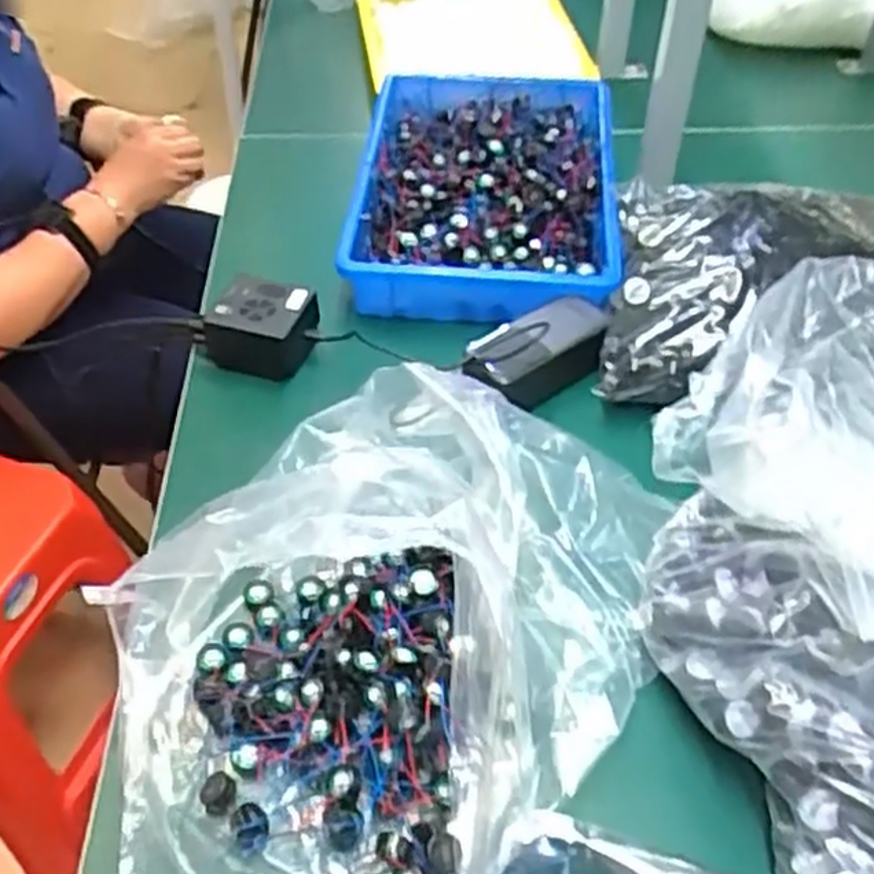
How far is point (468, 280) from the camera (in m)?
0.899
